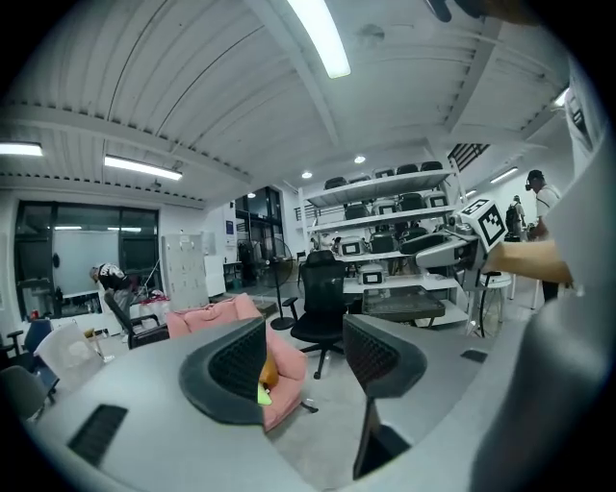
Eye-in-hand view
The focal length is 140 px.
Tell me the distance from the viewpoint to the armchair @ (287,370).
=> I'd say 0.65 meters.
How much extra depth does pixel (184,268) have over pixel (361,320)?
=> Roughly 2.60 meters.
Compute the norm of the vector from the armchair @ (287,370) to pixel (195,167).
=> Just about 3.16 meters.
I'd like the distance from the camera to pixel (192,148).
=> About 1.61 meters from the camera.
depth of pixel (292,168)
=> 2.43 meters, roughly.
